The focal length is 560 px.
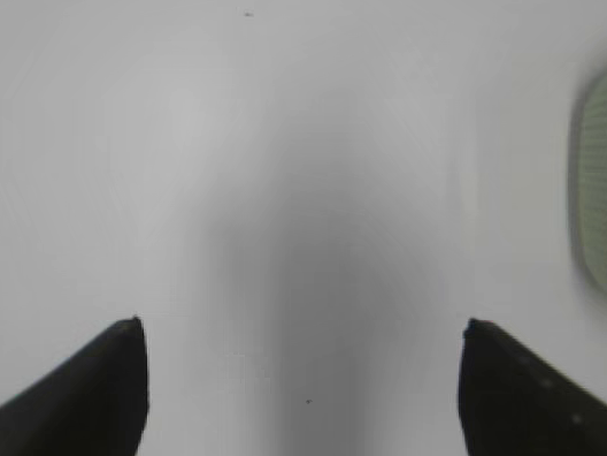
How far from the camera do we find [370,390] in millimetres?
327

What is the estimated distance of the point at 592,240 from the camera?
315mm

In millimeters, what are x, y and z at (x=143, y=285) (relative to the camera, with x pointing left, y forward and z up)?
(87, 307, -31)

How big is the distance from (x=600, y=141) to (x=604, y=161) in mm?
12

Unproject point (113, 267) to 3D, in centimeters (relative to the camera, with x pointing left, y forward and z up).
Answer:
(10.3, 30.4, -2.1)

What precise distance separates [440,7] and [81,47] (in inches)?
7.56

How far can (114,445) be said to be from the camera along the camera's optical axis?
0.335 feet

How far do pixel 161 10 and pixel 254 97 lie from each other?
6.5 cm

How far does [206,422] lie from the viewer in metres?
0.32

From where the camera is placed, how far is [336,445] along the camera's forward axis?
32.9 cm

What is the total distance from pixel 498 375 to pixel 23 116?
273 mm

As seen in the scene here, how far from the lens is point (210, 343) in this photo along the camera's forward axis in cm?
31.5

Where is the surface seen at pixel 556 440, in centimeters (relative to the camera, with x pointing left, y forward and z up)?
(-3.5, 8.2, -3.0)

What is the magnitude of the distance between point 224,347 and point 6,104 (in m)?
0.17

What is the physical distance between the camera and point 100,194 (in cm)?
29.9

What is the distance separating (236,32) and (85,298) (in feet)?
0.54

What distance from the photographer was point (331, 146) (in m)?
0.31

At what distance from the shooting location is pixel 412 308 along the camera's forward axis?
1.057 ft
